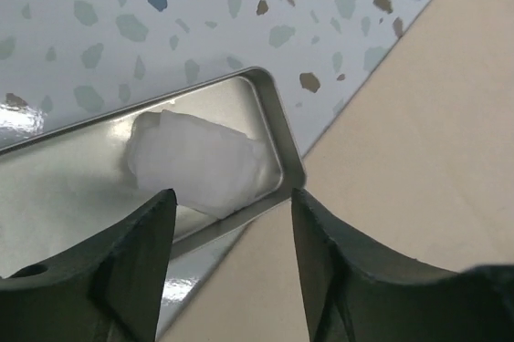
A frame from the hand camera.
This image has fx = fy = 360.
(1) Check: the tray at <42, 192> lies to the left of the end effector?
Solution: Yes.
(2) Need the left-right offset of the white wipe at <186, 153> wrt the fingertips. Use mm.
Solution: Left by 31 mm.
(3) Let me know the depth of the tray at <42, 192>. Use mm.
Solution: 193 mm.
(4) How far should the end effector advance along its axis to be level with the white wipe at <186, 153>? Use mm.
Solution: 52 mm.
